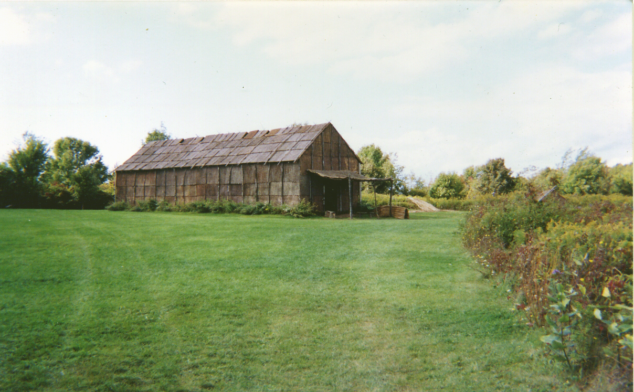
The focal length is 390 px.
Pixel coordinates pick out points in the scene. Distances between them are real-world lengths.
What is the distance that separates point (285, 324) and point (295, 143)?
22.3m

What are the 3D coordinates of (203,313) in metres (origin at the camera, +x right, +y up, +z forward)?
(-1.73, -1.80, 5.90)

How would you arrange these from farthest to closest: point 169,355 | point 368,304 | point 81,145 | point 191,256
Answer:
point 81,145 → point 191,256 → point 368,304 → point 169,355

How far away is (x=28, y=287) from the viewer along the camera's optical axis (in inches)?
260

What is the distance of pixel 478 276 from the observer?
791cm

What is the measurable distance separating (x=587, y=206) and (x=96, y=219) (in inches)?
792

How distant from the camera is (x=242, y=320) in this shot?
569 centimetres

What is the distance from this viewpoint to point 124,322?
5.44 metres

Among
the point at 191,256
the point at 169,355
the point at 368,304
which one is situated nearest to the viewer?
the point at 169,355

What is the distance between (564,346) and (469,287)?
12.4ft

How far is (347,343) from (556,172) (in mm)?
4395

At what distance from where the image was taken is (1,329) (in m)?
5.00

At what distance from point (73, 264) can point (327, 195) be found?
20167 mm

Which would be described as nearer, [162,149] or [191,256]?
[191,256]

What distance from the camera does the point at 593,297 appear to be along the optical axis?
4039 millimetres

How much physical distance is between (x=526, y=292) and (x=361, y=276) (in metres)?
3.37

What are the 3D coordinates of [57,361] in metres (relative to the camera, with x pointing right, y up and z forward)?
(-2.90, -1.85, 4.32)

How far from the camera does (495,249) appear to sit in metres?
8.01

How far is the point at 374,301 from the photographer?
656 cm

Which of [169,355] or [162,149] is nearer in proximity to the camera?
[169,355]

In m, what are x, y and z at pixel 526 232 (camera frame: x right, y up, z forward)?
(4.14, -0.73, 7.65)

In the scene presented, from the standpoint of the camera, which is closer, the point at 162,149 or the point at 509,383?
the point at 509,383

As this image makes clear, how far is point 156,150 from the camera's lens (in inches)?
1428
